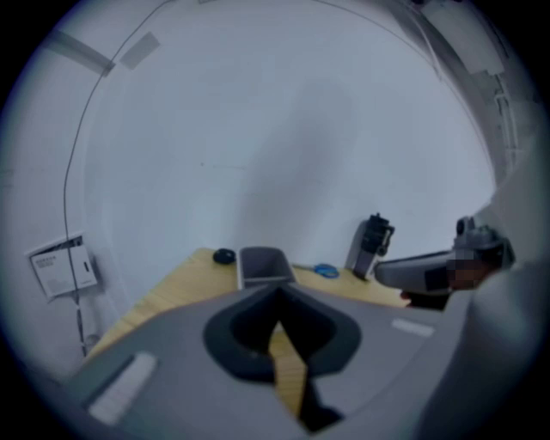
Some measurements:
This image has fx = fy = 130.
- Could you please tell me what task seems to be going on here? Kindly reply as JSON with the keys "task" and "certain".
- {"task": "tabletop manipulation with a gripper, possibly picking up or sorting small items on the table", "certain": false}
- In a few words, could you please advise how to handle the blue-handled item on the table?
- Grip it gently by the blue handle
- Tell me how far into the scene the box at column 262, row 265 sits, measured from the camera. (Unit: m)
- The box at column 262, row 265 sits about 0.25 m away.
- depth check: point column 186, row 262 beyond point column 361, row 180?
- No
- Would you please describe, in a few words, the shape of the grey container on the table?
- Rectangular and open-topped
